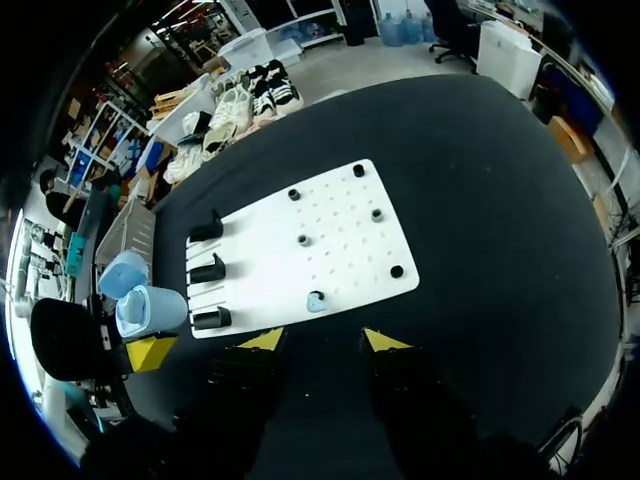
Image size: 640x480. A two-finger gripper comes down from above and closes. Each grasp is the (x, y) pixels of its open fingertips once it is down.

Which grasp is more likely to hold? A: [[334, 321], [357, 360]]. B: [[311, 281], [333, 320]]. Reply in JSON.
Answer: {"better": "B", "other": "misses"}

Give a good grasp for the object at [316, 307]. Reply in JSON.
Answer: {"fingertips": [[320, 322], [324, 280]]}

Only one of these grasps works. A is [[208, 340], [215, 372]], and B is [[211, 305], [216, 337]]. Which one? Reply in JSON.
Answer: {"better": "B", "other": "misses"}

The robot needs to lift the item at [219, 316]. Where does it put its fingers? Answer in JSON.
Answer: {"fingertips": [[215, 303], [222, 337]]}

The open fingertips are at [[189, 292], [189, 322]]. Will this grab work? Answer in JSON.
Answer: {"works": false, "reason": "misses"}

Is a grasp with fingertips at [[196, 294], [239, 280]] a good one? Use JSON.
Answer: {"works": false, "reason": "slips"}

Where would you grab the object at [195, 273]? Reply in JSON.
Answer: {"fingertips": [[212, 259], [216, 289]]}

